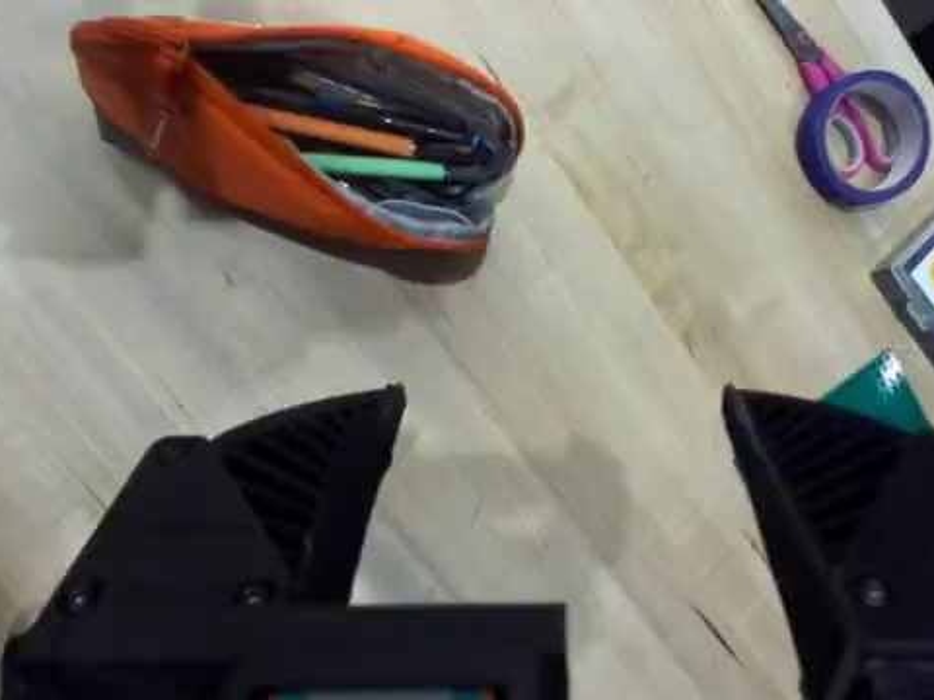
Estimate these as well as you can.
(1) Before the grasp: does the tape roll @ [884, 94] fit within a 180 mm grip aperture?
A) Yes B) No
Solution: A
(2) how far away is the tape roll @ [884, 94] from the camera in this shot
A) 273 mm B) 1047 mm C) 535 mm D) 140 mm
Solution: C
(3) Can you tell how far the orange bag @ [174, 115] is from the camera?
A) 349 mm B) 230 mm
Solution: A
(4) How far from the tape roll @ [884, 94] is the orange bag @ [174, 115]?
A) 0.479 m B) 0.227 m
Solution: A
